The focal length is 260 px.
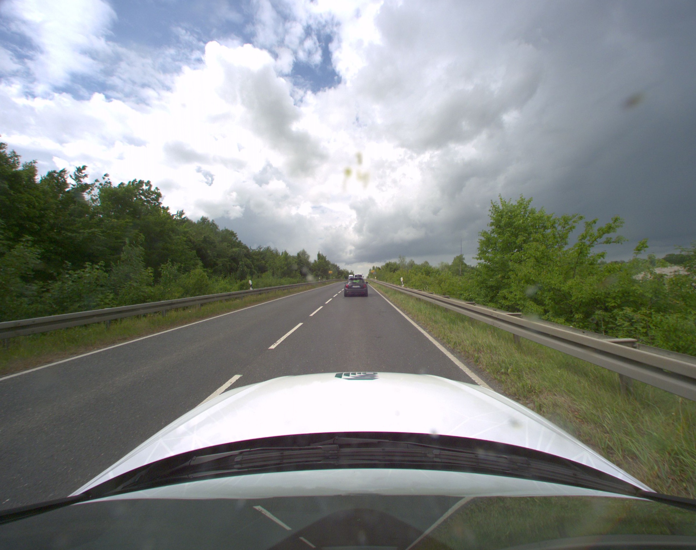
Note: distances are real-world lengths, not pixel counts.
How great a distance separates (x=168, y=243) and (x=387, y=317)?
2182 cm

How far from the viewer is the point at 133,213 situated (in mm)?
19729

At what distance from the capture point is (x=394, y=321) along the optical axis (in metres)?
8.53

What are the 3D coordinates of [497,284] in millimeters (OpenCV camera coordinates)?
(5315, 395, 9534)

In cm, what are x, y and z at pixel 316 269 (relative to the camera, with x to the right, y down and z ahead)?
(-1021, -108, 7433)

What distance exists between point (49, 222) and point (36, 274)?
794cm

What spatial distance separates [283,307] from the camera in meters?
12.7

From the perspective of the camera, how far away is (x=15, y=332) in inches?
196

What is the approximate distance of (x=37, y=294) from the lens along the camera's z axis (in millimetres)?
8004

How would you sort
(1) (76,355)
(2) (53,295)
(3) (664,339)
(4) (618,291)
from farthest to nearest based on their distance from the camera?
1. (2) (53,295)
2. (4) (618,291)
3. (1) (76,355)
4. (3) (664,339)

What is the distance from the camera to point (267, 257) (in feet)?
241

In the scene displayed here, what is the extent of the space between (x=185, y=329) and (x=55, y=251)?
10.6 metres

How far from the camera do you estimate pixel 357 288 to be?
18428 mm

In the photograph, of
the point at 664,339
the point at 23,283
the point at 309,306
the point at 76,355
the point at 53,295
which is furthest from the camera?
the point at 309,306

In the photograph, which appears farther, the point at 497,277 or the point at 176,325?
the point at 497,277

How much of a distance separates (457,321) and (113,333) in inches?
352

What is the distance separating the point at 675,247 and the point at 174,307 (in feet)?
44.0

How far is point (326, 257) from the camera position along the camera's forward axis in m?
77.4

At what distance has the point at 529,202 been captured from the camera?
9699mm

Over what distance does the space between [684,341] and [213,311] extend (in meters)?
12.5

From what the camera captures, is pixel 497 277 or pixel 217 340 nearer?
pixel 217 340

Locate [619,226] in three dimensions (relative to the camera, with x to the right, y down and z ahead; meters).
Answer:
(6.02, -1.04, 5.89)

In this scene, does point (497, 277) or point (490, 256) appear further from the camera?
point (497, 277)
